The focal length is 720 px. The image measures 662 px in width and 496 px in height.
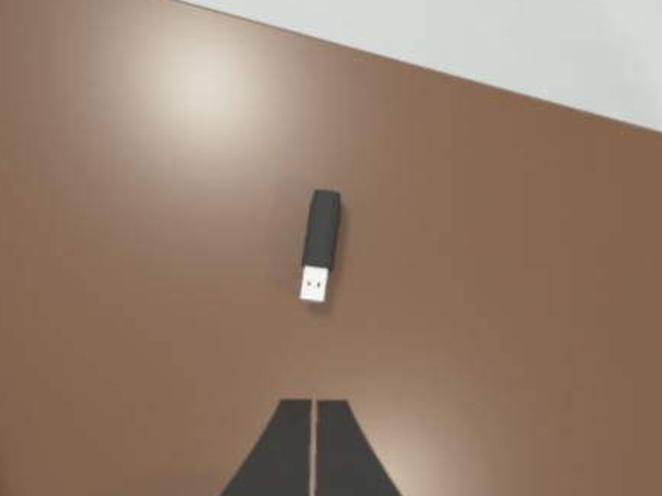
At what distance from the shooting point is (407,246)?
0.27 meters

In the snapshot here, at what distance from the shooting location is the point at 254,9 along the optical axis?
1066mm

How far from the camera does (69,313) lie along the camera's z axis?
0.27 m

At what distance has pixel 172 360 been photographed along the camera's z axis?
26.6 cm

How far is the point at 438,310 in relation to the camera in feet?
0.86

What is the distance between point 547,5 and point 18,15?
2.946 feet

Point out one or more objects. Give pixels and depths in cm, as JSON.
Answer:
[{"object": "plug", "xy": [321, 243], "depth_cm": 25.9}]

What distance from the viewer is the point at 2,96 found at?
292 millimetres

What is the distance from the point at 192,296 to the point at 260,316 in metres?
0.03

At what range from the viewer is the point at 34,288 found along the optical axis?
27.5 centimetres

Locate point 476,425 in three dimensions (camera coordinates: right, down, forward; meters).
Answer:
(0.051, 0.062, 0.254)

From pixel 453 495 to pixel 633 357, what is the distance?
8.0 cm

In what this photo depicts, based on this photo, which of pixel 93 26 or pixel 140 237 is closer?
pixel 140 237

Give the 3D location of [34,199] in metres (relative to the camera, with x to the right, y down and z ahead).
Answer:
(-0.116, -0.019, 0.282)

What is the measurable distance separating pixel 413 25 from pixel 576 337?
865 mm

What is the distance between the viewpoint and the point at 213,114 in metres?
0.28
